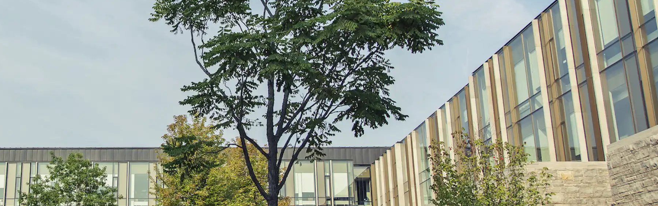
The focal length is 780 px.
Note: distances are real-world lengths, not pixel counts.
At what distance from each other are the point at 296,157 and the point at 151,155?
2208 inches

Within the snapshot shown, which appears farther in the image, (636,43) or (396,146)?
(396,146)

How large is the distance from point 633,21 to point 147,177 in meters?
49.1

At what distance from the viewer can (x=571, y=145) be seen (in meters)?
29.8

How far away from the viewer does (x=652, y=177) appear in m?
22.7

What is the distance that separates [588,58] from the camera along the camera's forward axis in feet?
93.8

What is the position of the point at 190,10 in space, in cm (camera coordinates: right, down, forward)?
(-350, -233, 1975)

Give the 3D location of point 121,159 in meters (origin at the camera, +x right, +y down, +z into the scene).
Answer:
(-19.04, 5.24, 71.93)

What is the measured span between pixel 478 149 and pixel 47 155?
5513 cm

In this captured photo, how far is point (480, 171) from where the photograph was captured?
2526cm

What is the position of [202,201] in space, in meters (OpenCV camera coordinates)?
(-6.43, 5.02, 39.76)

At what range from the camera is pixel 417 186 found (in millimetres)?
47927

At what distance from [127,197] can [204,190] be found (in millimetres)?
27554

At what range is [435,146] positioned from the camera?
2815 cm

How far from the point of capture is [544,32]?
31887mm

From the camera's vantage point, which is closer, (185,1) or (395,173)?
(185,1)

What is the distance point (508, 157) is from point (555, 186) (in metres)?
2.84

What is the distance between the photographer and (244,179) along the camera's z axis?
44.8m

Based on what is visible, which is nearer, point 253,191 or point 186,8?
point 186,8

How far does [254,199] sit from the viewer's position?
4548 cm

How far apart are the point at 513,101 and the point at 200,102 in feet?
63.8

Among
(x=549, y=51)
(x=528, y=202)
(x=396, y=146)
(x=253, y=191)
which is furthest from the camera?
(x=396, y=146)

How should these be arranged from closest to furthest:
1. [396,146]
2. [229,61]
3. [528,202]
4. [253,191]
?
1. [229,61]
2. [528,202]
3. [253,191]
4. [396,146]
